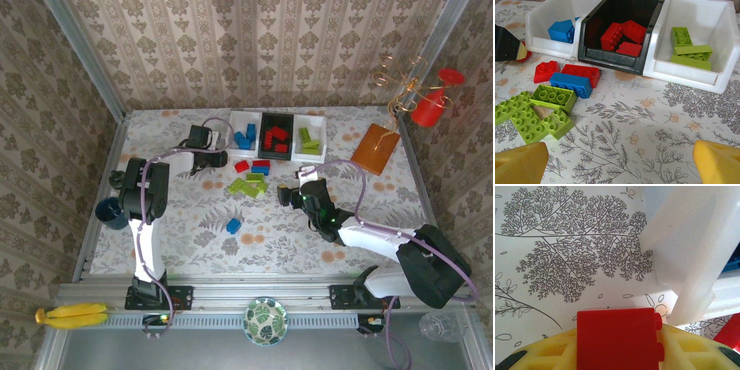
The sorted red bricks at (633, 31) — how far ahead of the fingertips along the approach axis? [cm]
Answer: 27.5
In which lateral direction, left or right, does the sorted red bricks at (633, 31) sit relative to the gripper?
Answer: right
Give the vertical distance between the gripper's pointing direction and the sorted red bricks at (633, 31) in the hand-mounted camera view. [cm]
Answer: up: 5.3
